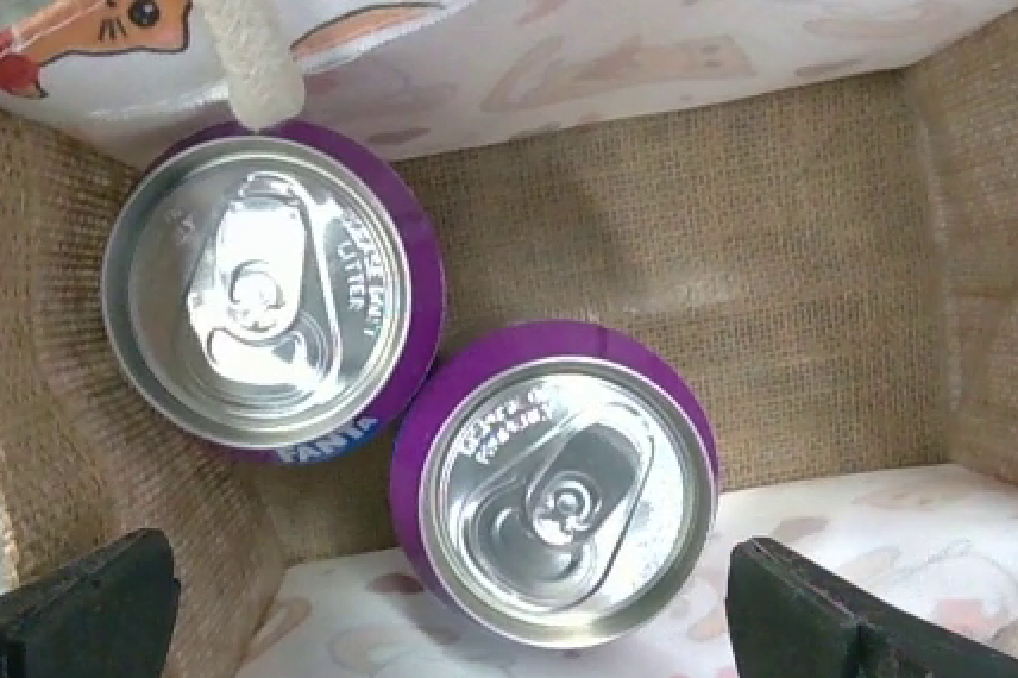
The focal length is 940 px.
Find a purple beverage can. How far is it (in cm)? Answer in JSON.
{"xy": [555, 476], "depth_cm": 16.8}
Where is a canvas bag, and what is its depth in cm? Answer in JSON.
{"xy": [1009, 174], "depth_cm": 21.9}
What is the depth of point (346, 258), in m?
0.16
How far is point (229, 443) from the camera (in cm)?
16.7
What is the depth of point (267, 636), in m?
0.23
